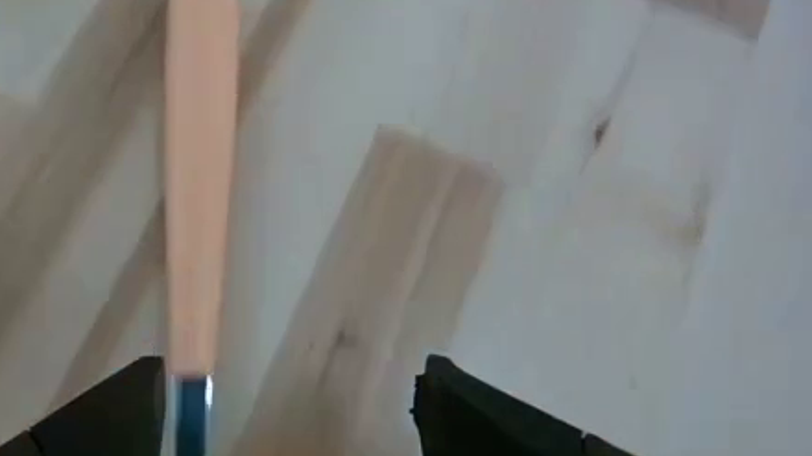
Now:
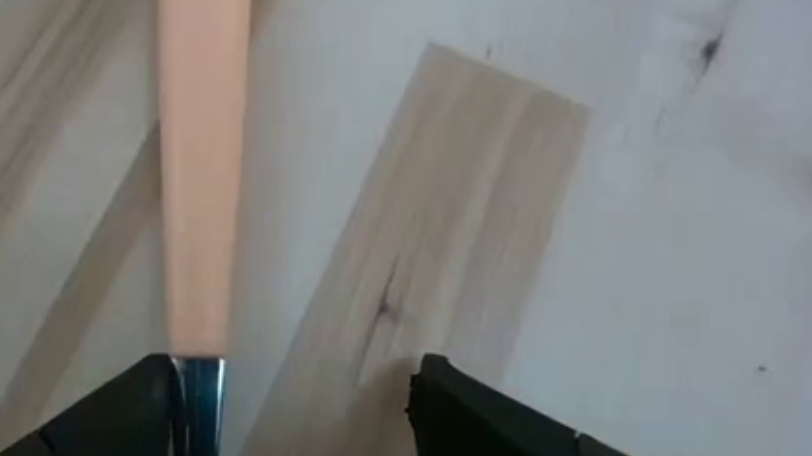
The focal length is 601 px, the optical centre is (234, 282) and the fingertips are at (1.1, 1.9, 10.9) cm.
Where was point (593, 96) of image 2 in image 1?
[508, 168]
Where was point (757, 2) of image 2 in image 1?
[634, 100]
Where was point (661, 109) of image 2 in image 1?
[562, 179]
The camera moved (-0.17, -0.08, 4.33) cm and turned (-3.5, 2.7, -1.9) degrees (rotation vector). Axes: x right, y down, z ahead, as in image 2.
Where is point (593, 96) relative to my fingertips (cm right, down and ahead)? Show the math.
Match in image 1: (508, 168)
Lens distortion: small
With the camera's turn undone = (508, 168) rotated by (3.5, -2.7, 1.9) degrees = (482, 141)
Disparity in x = 482 - 593 = -111 px
Pixels from centre = 482 - 234 = 248 px
Depth = (focal length * move right - pixels from centre * move ahead) / disparity = (601 * (-0.17) - 248 * 4.33) / (-111) = (-102.17 - 1073.84) / (-111) = -1176.01 / (-111) = 10.6 cm
Right of the camera = (x - centre x) * depth / focal length = (593 - 234) * 10.6 / 601 = 6.3 cm
Down from the camera = (y - centre y) * depth / focal length = (96 - 282) * 10.6 / 601 = -3.3 cm
Offset = (right, down, depth) - fingertips = (6.3, -3.3, 10.6) - (1.1, 1.9, 10.9) = (5.2, -5.2, -0.3) cm
Is that point where the fingertips would close? no
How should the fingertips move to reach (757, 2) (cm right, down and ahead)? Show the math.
Match in image 1: (634, 100)
Lens distortion: small
With the camera's turn undone = (634, 100) rotated by (3.5, -2.7, 1.9) degrees = (608, 78)
Disparity in x = 608 - 757 = -149 px
Pixels from centre = 608 - 234 = 374 px
Depth = (focal length * move right - pixels from centre * move ahead) / disparity = (601 * (-0.17) - 374 * 4.33) / (-149) = (-102.17 - 1619.42) / (-149) = -1721.59 / (-149) = 11.6 cm
Right of the camera = (x - centre x) * depth / focal length = (757 - 234) * 11.6 / 601 = 10.1 cm
Down from the camera = (y - centre y) * depth / focal length = (2 - 282) * 11.6 / 601 = -5.4 cm
Offset = (right, down, depth) - fingertips = (10.1, -5.4, 11.6) - (1.1, 1.9, 10.9) = (9.0, -7.3, 0.7) cm
Is that point where the fingertips would close? no
